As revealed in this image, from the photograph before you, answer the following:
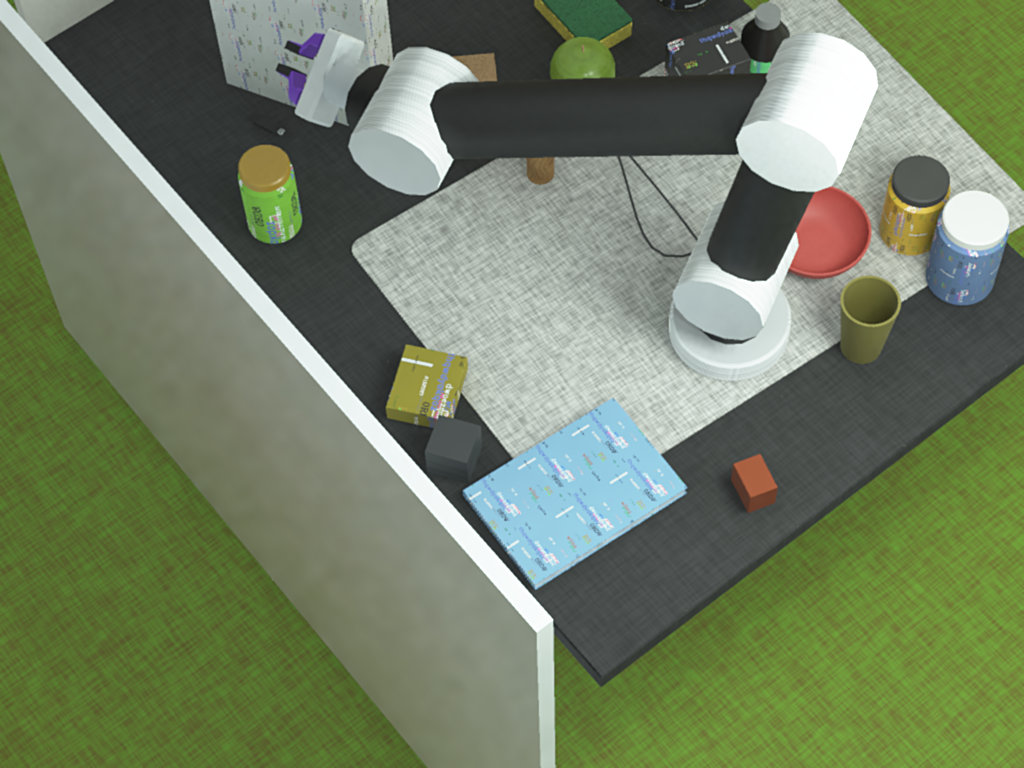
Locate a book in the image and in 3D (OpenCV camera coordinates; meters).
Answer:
(574, 492), at (0.069, 0.119, 2.555)

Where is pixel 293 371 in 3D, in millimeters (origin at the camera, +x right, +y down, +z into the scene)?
(-225, -13, 2393)

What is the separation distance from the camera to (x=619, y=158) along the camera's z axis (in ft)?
9.145

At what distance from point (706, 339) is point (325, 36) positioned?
21.44 inches

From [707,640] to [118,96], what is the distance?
42.00 inches

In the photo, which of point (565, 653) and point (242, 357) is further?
point (565, 653)

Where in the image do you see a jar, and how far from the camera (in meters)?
[914,204], 2.623 meters

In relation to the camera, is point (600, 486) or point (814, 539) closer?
point (600, 486)

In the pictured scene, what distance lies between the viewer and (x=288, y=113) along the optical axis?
2838 millimetres

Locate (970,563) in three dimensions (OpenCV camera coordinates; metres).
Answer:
(0.631, 0.247, 3.195)

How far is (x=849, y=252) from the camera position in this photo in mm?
2708

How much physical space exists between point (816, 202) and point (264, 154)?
25.52 inches

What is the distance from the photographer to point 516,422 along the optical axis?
2.616m

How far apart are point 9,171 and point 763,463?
1.129 m

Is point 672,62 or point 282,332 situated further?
point 672,62

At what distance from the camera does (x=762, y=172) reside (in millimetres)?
2282

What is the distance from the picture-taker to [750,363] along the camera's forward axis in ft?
8.559

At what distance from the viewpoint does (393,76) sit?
2.413 meters

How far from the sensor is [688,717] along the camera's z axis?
3093 millimetres
